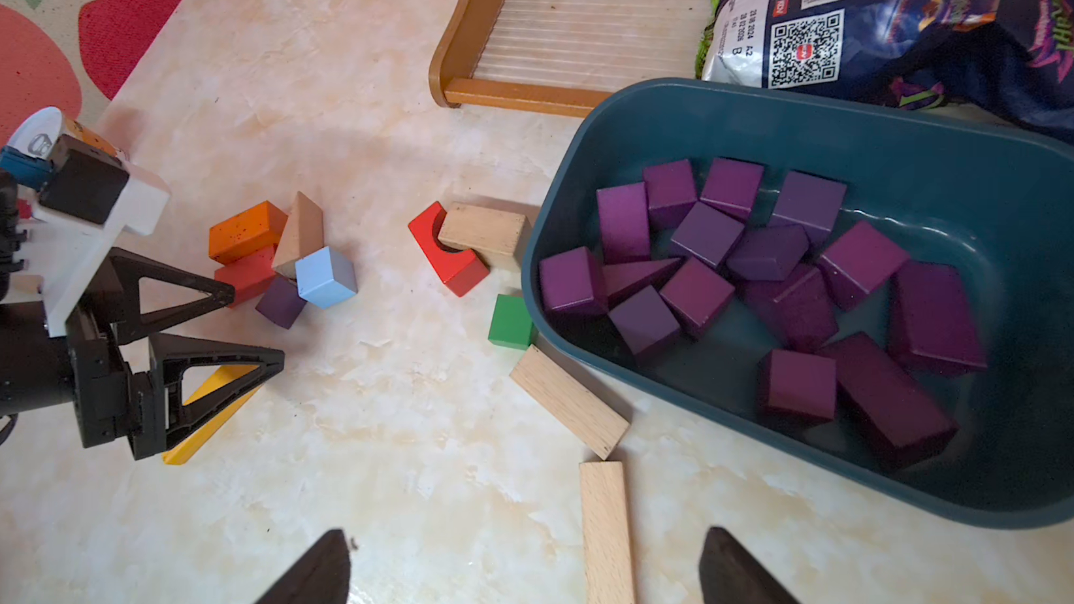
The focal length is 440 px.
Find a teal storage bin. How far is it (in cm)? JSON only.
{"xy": [997, 202], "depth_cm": 21.8}
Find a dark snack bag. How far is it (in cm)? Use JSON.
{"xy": [911, 20], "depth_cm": 20.7}
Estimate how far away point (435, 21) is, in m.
0.430
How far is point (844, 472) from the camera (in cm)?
17.3
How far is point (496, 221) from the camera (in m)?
0.300
